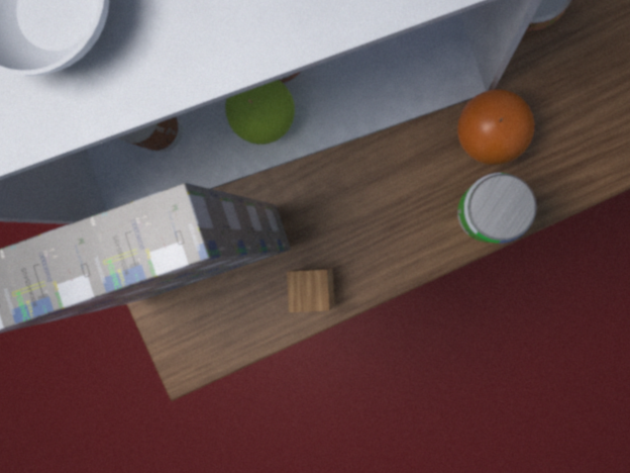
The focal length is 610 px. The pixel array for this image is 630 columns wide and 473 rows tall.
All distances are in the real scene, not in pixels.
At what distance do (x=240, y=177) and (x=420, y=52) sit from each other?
0.25 meters

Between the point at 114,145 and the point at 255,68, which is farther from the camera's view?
the point at 114,145

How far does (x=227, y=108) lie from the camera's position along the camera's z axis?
0.67 metres

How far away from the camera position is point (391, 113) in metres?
0.70

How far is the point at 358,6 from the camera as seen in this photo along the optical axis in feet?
1.32

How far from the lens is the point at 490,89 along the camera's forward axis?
2.196 feet

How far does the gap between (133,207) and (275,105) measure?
0.830 feet

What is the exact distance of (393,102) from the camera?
2.298ft

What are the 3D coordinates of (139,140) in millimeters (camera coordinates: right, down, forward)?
(-187, -102, 669)

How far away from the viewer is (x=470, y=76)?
686mm

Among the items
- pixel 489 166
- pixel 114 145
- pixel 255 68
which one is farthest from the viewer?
pixel 114 145

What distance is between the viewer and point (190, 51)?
0.42 metres

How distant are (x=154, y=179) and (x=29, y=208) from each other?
167mm

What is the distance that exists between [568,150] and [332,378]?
110.2 cm

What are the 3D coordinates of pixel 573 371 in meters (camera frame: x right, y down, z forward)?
(0.666, 0.346, 1.538)

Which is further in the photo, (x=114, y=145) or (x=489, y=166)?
(x=114, y=145)

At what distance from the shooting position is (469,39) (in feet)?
2.23
